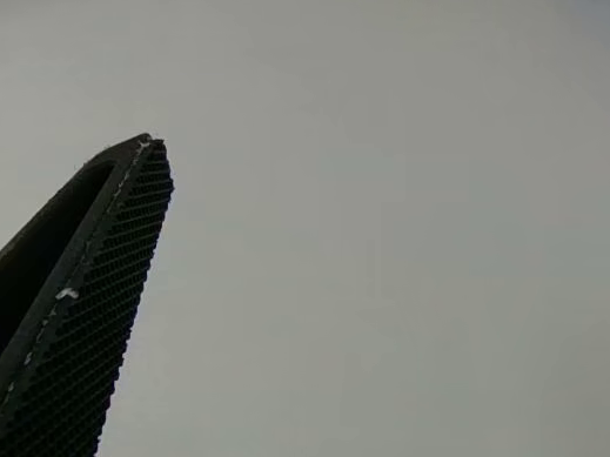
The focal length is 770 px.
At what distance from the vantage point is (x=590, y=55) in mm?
403

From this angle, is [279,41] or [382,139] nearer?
[382,139]

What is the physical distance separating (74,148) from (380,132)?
5.78 inches

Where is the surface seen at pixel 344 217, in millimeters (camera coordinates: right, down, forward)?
(18, -5, 324)

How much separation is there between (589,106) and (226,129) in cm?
18.1

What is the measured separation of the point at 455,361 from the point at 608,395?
5.2cm

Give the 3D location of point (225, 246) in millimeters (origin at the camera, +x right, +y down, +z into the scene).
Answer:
(-31, 7, 320)

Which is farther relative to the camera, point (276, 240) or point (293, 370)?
point (276, 240)

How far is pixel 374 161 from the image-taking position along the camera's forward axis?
352 mm

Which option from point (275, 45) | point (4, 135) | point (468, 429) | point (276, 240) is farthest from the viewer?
point (275, 45)

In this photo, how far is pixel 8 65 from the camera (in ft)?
1.478

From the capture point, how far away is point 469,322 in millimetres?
275

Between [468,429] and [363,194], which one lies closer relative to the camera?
[468,429]

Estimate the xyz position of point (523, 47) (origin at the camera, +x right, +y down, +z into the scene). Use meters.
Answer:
(0.123, -0.102, 0.415)

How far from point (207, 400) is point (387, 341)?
6.4 centimetres

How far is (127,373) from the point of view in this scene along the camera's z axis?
0.276m

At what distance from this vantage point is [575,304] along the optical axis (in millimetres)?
275

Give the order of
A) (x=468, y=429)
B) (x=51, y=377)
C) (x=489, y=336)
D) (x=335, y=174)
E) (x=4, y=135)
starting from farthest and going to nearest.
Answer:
(x=4, y=135) > (x=335, y=174) > (x=489, y=336) > (x=468, y=429) > (x=51, y=377)

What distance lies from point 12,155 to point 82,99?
0.052m

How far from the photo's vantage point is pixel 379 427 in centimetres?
24.8

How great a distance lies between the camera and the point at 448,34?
17.08 inches

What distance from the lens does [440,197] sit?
32.7cm

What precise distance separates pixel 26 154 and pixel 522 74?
0.252 metres
